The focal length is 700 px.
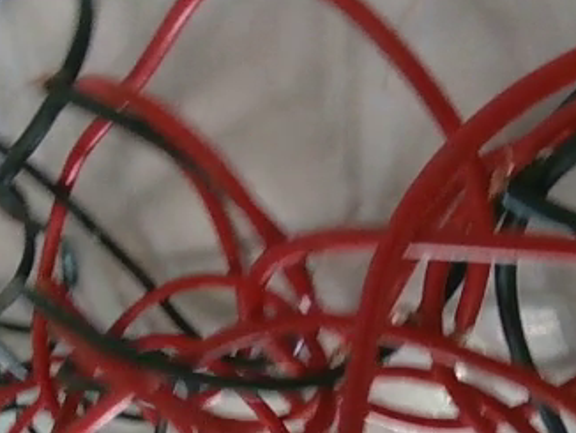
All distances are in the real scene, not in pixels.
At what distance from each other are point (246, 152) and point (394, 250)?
0.050m

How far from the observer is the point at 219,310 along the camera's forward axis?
159 millimetres

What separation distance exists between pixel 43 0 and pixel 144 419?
0.389 feet

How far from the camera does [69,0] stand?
14.1 centimetres

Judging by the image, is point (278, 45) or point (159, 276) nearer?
point (278, 45)

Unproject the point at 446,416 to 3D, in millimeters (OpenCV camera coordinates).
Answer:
(31, 39, 133)

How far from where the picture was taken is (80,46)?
5.47 inches

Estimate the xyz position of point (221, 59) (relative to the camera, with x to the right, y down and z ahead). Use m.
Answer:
(-0.011, -0.027, 0.125)

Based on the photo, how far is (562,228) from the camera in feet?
0.300

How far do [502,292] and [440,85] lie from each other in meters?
0.034

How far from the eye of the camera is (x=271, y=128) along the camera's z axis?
0.411ft

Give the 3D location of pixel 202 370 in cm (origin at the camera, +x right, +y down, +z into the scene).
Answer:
(-1.6, 3.0, 13.3)

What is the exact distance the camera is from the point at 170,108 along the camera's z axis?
0.453 ft

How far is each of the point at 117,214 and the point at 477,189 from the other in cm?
9.8

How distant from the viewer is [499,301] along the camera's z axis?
109 mm

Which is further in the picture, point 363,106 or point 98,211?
point 98,211

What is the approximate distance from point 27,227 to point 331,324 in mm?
100

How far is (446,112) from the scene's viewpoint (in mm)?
100

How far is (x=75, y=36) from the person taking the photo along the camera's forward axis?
0.139m

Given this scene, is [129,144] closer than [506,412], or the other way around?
[506,412]
